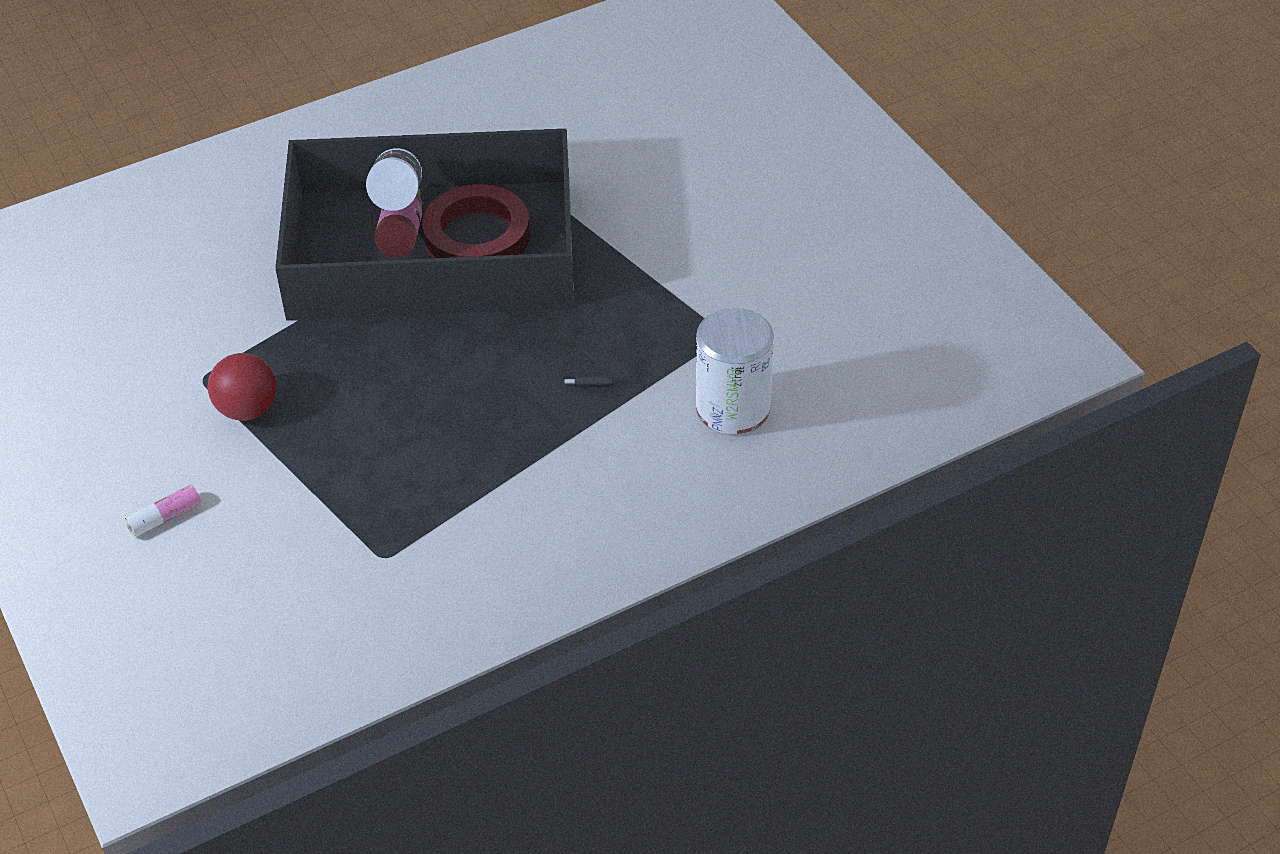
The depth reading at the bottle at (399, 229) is 7ft.
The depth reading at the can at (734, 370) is 6ft.
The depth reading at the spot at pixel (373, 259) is 7ft.
